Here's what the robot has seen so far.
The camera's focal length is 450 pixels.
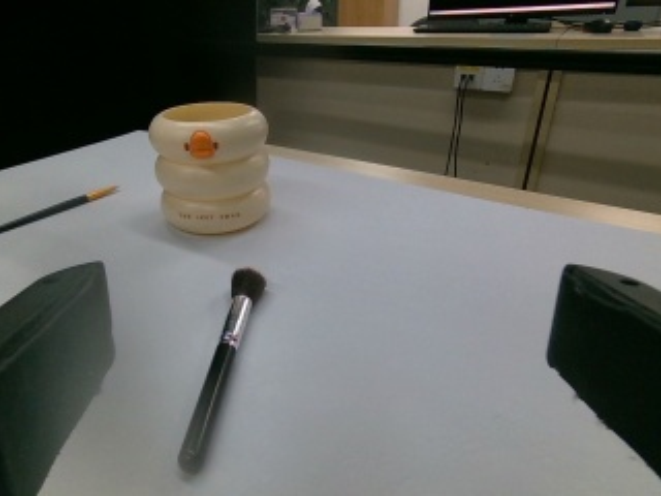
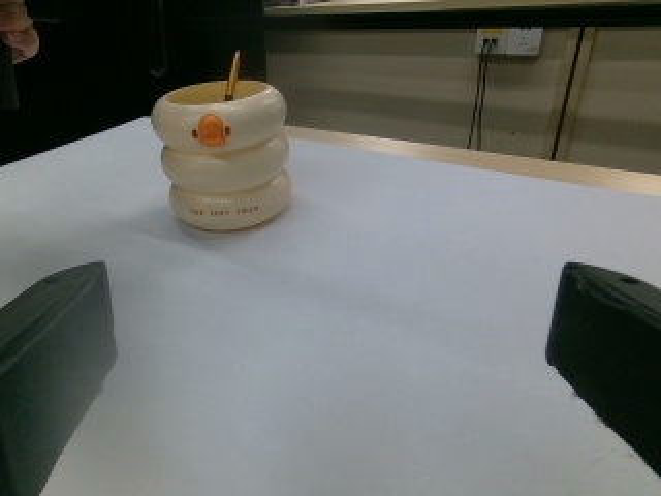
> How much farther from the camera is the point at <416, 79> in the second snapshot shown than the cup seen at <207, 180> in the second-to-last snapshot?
44.7 in.
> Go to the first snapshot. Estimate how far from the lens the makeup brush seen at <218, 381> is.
9.0 in.
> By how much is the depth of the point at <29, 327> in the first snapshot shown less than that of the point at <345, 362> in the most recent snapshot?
6.6 in.
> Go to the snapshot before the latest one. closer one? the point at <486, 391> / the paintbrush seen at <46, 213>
The point at <486, 391>.
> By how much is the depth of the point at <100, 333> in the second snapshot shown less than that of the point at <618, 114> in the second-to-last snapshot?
49.0 in.
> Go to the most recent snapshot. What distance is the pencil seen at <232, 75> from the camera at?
14.2 in.
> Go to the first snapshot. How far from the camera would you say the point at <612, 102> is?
51.9 in.
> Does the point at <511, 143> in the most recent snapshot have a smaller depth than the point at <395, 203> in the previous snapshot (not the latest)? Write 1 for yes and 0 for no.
0
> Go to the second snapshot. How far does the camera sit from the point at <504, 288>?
10.9 in.
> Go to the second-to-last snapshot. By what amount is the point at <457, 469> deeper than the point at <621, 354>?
4.9 in.
